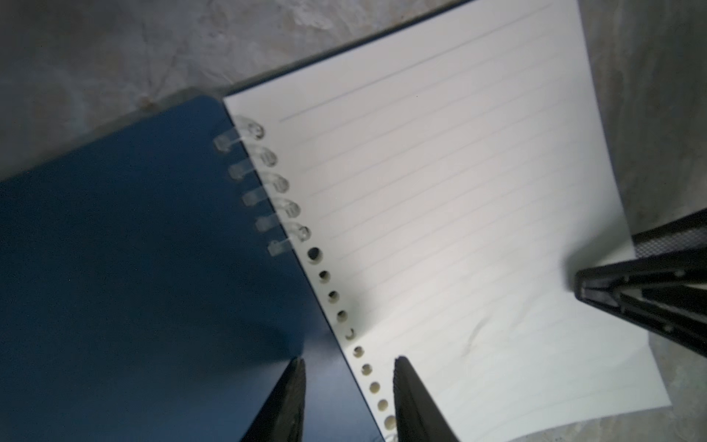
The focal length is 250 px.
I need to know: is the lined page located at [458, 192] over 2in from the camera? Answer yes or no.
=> yes
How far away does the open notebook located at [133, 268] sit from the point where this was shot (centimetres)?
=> 9.4cm
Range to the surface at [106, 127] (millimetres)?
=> 85mm
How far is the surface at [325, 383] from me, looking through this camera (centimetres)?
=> 12.1cm
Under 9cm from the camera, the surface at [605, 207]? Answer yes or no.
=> no
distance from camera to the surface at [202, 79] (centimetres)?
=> 8.9cm
